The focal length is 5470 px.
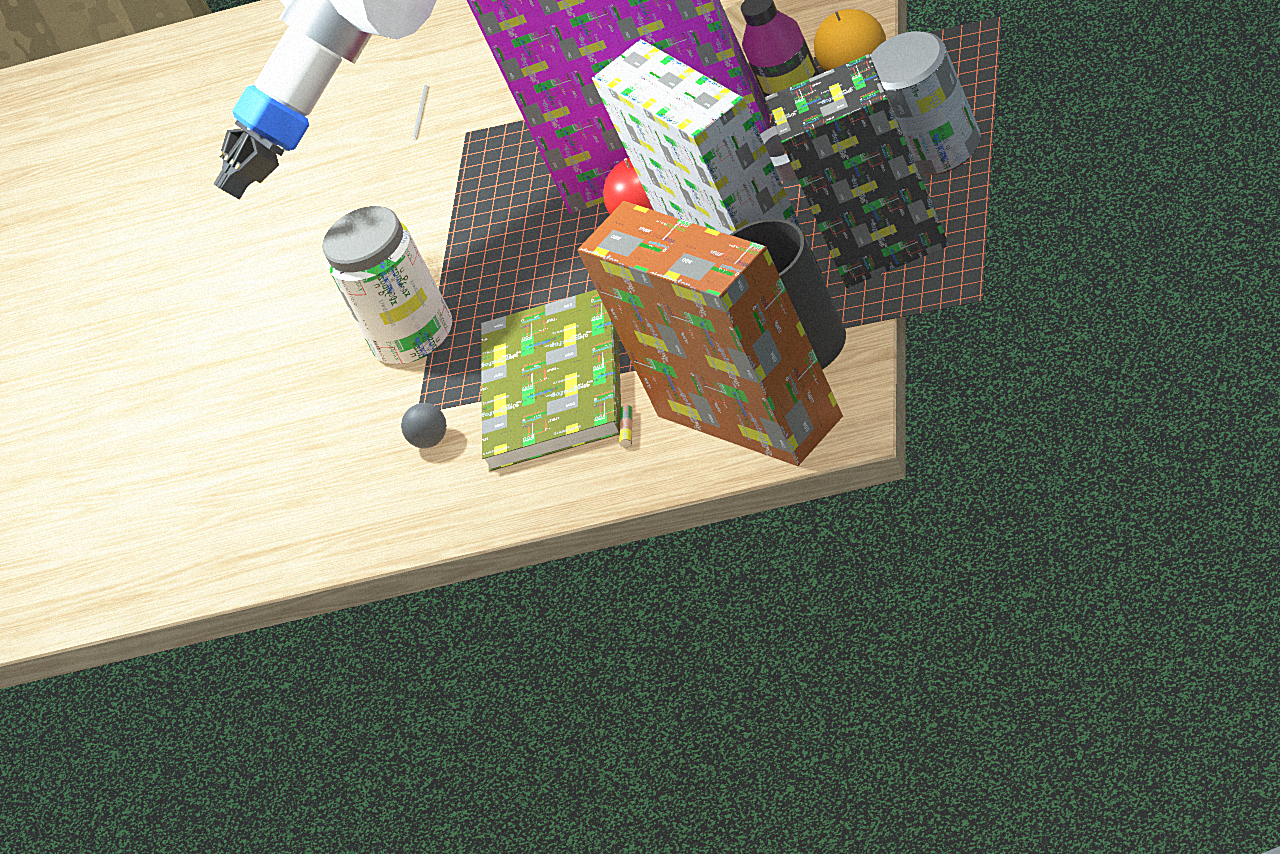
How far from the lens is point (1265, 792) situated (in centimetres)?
524.8

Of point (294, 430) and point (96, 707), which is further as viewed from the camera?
point (96, 707)

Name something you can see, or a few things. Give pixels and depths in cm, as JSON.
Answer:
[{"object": "book", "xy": [549, 380], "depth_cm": 474.9}]

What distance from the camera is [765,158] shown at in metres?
4.654

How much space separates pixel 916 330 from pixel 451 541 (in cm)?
133.7

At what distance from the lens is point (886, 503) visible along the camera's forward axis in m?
5.728

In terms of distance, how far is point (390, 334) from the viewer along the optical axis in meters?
4.831

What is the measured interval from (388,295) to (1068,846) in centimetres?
95.5

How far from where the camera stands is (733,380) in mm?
4545

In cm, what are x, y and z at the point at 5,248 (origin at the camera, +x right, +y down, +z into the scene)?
(-60.3, -17.0, 519.9)

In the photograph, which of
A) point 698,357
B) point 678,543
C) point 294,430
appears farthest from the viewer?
point 678,543

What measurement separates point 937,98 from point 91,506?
0.839 meters

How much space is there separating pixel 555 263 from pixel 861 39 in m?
0.339

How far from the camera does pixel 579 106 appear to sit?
4.854m

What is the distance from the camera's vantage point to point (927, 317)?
19.414 feet

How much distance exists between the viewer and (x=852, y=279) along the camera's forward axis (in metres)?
4.718

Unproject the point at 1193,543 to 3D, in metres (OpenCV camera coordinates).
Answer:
(0.559, 0.118, 5.526)

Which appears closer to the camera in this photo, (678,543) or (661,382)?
(661,382)
